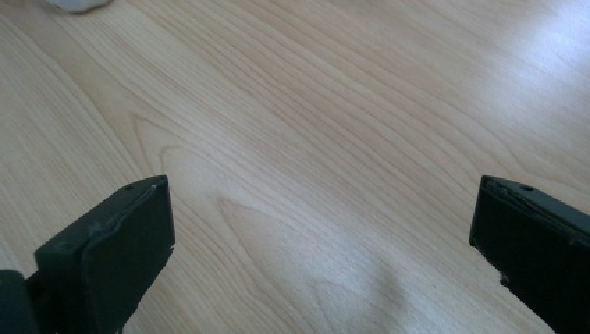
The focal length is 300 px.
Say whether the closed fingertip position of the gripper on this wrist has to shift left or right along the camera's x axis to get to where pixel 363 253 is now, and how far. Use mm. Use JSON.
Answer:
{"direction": "right", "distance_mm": 22}

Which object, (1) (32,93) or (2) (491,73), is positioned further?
(2) (491,73)

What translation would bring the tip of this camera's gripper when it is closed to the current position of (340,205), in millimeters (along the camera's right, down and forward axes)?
(13, 10, 31)

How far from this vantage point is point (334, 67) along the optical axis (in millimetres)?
191

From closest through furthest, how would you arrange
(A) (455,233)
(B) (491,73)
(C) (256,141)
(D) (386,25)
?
(A) (455,233)
(C) (256,141)
(B) (491,73)
(D) (386,25)

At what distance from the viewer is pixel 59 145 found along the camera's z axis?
15.4 cm

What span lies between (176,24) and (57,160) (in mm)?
118

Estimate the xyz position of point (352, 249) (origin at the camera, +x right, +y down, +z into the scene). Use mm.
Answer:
(26, 36, 133)

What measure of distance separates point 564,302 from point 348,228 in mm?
82

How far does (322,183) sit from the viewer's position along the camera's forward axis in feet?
0.488

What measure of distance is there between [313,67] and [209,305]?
14.5 cm

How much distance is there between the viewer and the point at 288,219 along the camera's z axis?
0.455 feet

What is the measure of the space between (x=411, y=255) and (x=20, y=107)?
0.714ft

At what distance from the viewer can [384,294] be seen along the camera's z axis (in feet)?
0.408

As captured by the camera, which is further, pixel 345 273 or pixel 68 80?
pixel 68 80

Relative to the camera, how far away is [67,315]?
5.4 cm

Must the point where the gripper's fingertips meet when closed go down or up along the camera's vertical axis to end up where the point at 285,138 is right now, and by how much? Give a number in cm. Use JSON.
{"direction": "up", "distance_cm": 2.4}

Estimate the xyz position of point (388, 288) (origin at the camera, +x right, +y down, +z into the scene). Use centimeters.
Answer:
(4.0, 5.0, 12.5)

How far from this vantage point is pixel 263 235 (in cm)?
13.4

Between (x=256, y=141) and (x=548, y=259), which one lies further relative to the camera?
(x=256, y=141)

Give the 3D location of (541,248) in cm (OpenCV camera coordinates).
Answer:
(5.4, 1.7, 6.5)

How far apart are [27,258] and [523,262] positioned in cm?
17.5

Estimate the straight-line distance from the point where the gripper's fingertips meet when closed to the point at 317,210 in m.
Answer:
0.032

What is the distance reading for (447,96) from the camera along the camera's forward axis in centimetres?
18.2

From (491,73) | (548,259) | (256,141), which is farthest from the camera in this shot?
(491,73)

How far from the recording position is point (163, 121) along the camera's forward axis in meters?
0.164

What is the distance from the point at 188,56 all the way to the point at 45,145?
0.093 m
